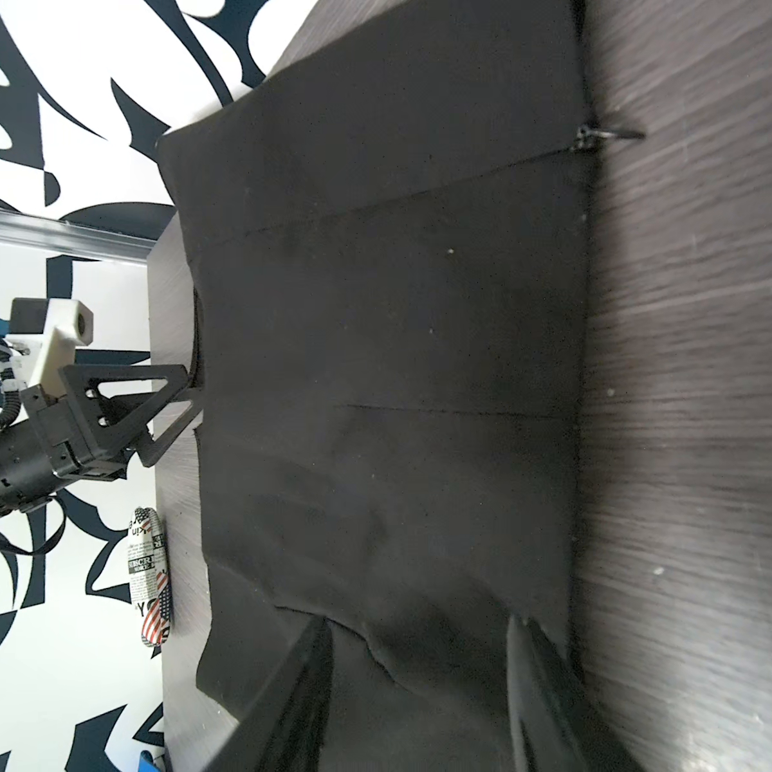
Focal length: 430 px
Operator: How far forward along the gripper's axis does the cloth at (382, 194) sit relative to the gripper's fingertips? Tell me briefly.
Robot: Close to 5.0 in.
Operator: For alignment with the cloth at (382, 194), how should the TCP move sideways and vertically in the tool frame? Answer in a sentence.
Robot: That's 0.5 in left and 3.0 in up.
